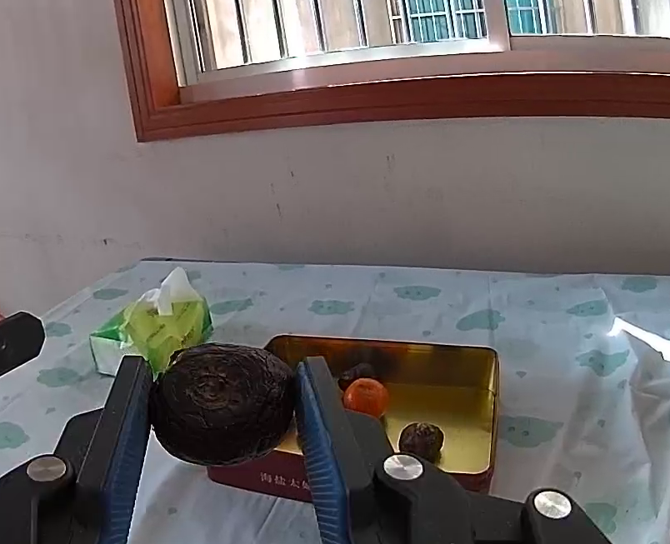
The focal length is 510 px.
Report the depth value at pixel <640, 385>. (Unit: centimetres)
43.9 centimetres
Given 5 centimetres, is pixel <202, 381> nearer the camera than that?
No
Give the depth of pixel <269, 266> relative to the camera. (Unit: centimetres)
86.0 centimetres
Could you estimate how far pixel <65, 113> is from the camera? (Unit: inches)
44.2 inches
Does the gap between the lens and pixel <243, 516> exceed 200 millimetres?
Yes
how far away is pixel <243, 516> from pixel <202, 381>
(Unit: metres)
0.306 metres
